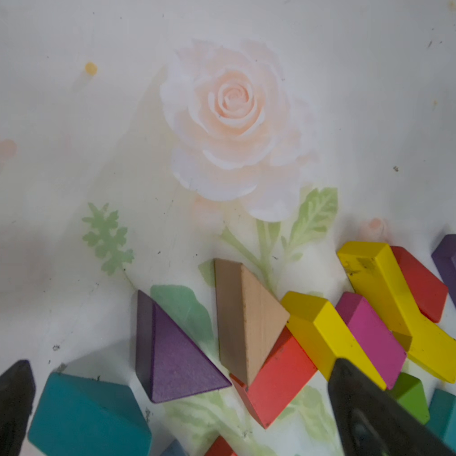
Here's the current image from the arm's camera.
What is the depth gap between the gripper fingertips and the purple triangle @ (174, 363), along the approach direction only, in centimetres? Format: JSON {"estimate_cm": 2.9}
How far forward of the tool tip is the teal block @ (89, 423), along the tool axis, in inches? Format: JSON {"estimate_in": 0.5}
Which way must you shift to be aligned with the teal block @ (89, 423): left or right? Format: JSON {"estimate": "left"}
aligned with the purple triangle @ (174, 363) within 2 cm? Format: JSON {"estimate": false}
